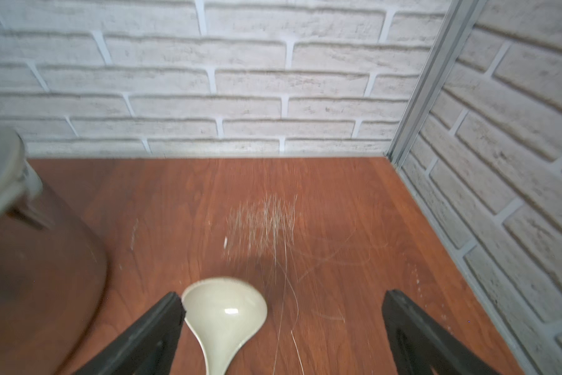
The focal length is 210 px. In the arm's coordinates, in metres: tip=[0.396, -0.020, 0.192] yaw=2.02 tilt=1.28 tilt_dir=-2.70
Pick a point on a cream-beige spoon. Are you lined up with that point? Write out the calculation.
Cream-beige spoon: at (225, 305)
Going straight down, the gripper lands at: (279, 370)
Error right in the picture: about -0.064 m
Error up in the picture: about 0.050 m
Picture right, in the arm's axes = (cos(yaw), sin(yaw)) = (cos(2.02), sin(2.02)) = (-0.434, 0.901)
Picture up, in the arm's axes = (-sin(yaw), cos(yaw)) = (-0.901, -0.434)
Move = error right * picture right + error up * picture up = -0.064 * (-0.434, 0.901) + 0.050 * (-0.901, -0.434) = (-0.017, -0.079) m
Goal = tip + move = (0.396, -0.020) + (-0.017, -0.079) = (0.379, -0.099) m
Distance to move = sqrt((-0.017)^2 + (-0.079)^2) = 0.081 m
Lined up (within 0.02 m)? 0.081 >= 0.02, so no
